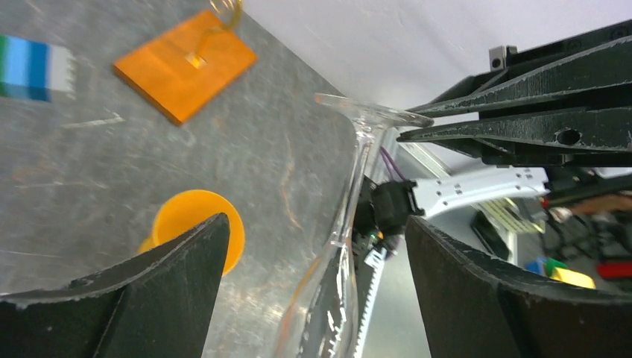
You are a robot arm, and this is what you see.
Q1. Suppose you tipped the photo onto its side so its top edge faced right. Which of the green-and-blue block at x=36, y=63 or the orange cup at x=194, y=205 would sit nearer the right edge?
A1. the green-and-blue block

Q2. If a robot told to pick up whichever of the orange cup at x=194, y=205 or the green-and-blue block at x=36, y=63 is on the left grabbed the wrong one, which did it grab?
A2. the orange cup

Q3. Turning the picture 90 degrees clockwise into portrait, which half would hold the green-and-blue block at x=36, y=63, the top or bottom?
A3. top

